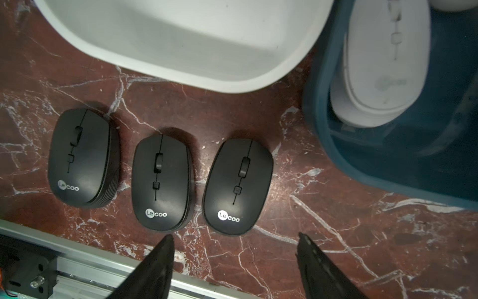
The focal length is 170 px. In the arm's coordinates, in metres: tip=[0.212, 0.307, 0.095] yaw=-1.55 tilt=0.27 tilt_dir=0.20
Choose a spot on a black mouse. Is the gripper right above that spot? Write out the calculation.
Black mouse: pixel (238, 184)
Where the gripper would land: (239, 194)
Offset right in the image ≈ -0.002 m
Offset up in the image ≈ 0.009 m
Image right, in the arm's axes = (cos(yaw), sin(yaw)) = (cos(-1.55), sin(-1.55)) = (0.021, -1.000)
Image up, in the arm's axes = (-sin(yaw), cos(yaw)) = (1.000, 0.021)
Move = offset right * image right + offset up * image up = -0.002 * (0.021, -1.000) + 0.009 * (1.000, 0.021) = (0.009, 0.002) m
Target = tip + move = (0.212, 0.307) + (0.009, 0.002) = (0.221, 0.309) m
Length of the move = sqrt(0.009^2 + 0.002^2) = 0.009 m
Lined up (within 0.02 m)? 0.009 < 0.02, so yes
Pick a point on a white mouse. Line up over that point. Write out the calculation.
White mouse: pixel (386, 56)
Where the gripper would land: (239, 194)
Offset right in the image ≈ 0.100 m
Offset up in the image ≈ 0.104 m
Image right, in the arm's axes = (cos(yaw), sin(yaw)) = (cos(-1.55), sin(-1.55)) = (0.021, -1.000)
Image up, in the arm's axes = (-sin(yaw), cos(yaw)) = (1.000, 0.021)
Move = offset right * image right + offset up * image up = 0.100 * (0.021, -1.000) + 0.104 * (1.000, 0.021) = (0.106, -0.098) m
Target = tip + move = (0.212, 0.307) + (0.106, -0.098) = (0.318, 0.209) m
Length of the move = sqrt(0.106^2 + (-0.098)^2) = 0.144 m
Lined up to begin with (within 0.02 m)? 0.144 >= 0.02, so no
